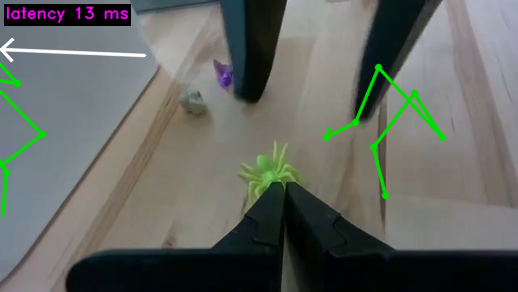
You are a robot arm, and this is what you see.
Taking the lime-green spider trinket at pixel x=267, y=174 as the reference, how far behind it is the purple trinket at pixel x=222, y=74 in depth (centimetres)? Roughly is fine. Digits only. 5
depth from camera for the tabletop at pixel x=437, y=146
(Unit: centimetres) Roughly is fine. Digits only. 11
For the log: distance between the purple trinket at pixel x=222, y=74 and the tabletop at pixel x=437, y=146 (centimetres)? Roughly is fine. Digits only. 12
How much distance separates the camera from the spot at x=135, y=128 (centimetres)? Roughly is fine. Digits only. 16
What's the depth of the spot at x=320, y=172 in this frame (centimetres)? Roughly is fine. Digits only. 11
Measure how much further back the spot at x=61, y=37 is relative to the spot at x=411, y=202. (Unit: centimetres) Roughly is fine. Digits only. 3
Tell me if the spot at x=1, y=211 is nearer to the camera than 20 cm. yes
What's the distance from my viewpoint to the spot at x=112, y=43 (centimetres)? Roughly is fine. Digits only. 15
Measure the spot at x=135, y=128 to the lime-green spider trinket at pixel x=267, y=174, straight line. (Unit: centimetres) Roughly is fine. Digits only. 10
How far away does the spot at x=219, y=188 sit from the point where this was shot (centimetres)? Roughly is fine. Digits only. 12
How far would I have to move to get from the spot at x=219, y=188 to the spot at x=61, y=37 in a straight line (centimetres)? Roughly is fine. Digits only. 11
